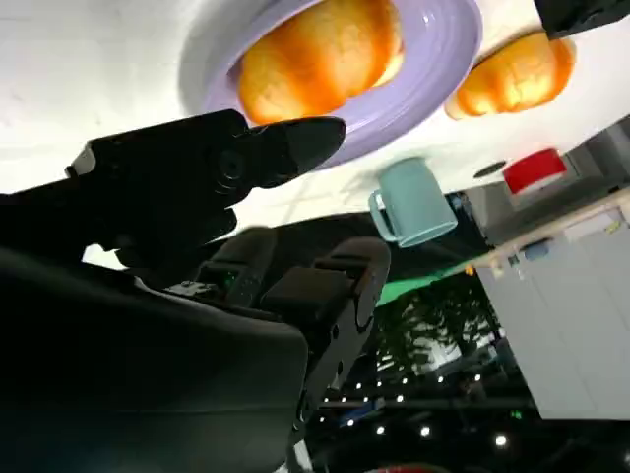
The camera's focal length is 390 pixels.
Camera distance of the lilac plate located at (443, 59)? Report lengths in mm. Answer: 278 mm
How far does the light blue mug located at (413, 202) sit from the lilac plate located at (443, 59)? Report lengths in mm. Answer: 205 mm
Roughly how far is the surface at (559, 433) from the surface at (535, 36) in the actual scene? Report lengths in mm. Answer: 4553 mm
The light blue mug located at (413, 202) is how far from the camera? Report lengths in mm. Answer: 463 mm
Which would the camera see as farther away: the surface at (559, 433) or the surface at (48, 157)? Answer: The surface at (559, 433)
